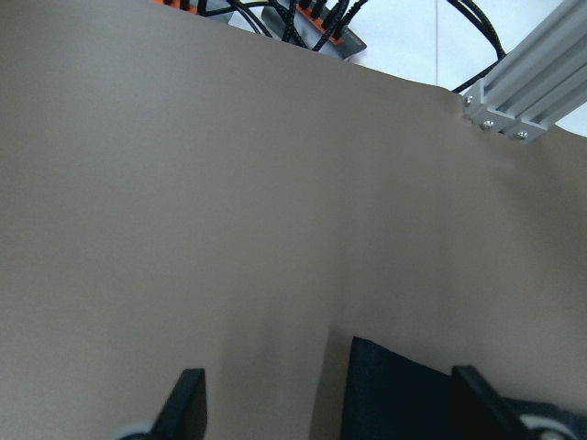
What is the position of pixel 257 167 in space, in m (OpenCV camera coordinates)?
(-0.025, -0.038, 0.296)

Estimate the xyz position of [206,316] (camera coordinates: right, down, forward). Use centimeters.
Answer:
(-5.1, 5.5, 24.8)

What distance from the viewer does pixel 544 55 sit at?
292mm

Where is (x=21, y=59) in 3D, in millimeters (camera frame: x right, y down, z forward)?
(-178, -107, 278)

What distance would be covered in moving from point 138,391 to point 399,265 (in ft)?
0.594

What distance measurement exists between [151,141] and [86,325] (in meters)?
0.122

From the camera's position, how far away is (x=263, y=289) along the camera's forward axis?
0.866 ft

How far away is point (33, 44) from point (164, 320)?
206 mm

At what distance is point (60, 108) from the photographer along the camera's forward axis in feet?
0.894

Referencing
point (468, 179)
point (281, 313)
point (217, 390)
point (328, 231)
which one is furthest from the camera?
point (468, 179)

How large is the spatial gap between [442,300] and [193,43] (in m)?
0.260

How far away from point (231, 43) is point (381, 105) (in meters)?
0.127

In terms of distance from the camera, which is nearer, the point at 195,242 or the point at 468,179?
the point at 195,242

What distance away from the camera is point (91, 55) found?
29.2cm

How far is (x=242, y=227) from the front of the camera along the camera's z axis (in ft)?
0.906

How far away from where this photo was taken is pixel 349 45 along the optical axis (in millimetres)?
420

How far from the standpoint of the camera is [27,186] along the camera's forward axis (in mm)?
249

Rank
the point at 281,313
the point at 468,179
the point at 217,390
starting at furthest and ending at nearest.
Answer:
the point at 468,179 → the point at 281,313 → the point at 217,390

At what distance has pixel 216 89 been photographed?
31.0cm

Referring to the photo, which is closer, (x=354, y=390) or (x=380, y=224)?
(x=354, y=390)

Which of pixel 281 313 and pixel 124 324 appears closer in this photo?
pixel 124 324

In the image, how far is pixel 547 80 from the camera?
0.308m

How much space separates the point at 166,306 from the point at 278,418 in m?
0.088
